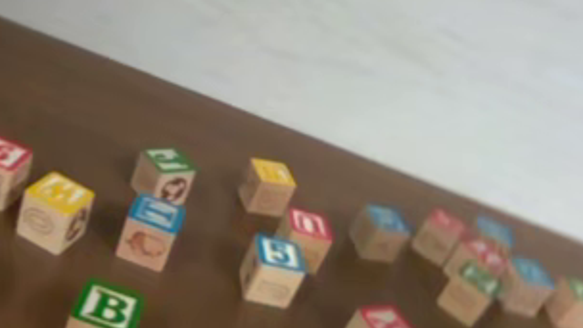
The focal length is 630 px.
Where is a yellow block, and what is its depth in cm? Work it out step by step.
Position in the image: (60, 192)
Edge pixels: (40, 182), (85, 206)
Span in pixels = √((85 - 40)² + (206 - 182)²) = 51 px
Actual span ≈ 3.1 cm
Distance = focal length × actual span / span in pixels = 630 × 3.1 / 51 = 38.3 cm
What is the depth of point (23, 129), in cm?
46.0
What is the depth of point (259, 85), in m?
0.617
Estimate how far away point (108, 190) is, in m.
0.434
